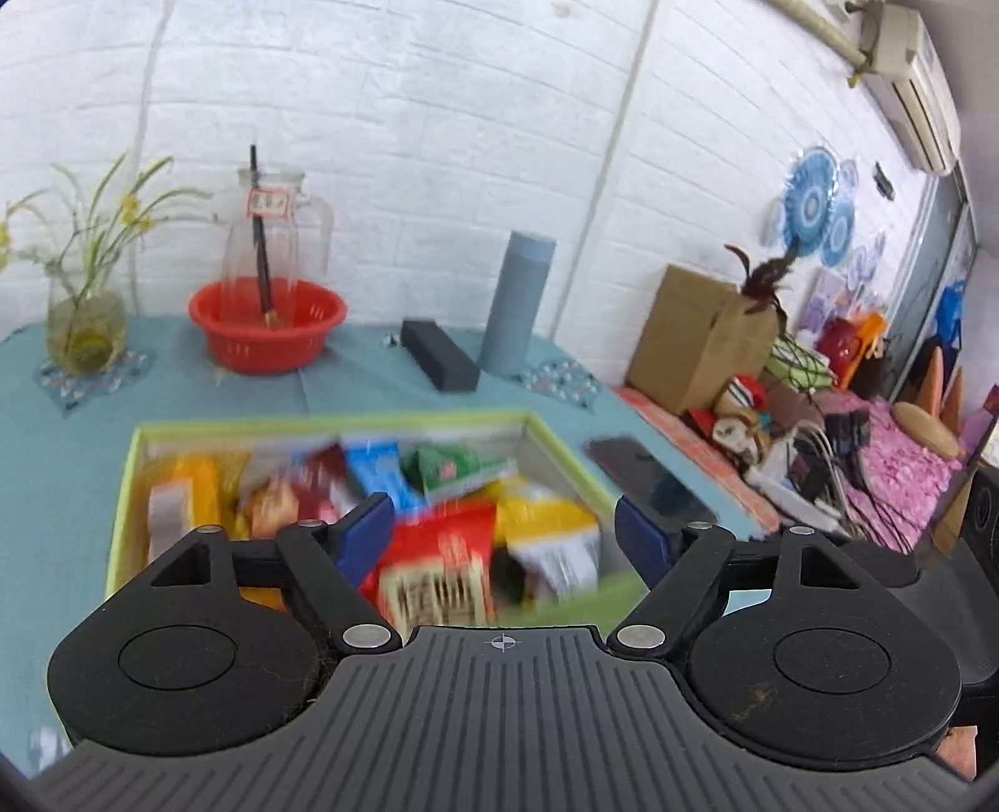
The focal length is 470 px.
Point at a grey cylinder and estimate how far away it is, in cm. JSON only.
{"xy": [525, 269], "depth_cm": 54.8}
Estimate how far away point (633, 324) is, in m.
0.875
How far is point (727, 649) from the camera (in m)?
0.054
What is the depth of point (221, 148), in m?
0.422
